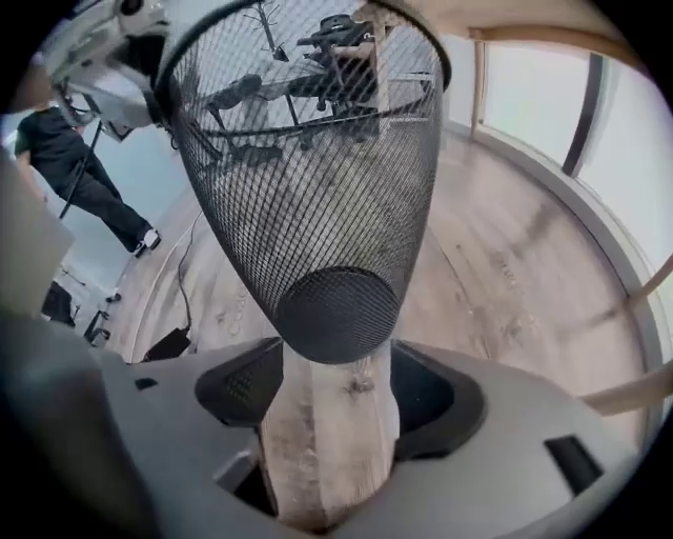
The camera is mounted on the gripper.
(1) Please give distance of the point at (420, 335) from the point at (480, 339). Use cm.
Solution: I'd say 11cm.
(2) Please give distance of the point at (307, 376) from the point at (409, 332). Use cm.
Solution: I'd say 19cm.
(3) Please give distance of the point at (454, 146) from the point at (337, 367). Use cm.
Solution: I'd say 117cm.
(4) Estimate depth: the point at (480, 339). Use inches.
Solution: That's 8in.
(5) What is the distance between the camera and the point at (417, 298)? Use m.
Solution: It's roughly 0.27m from the lens.
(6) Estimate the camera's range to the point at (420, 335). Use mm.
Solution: 239mm.
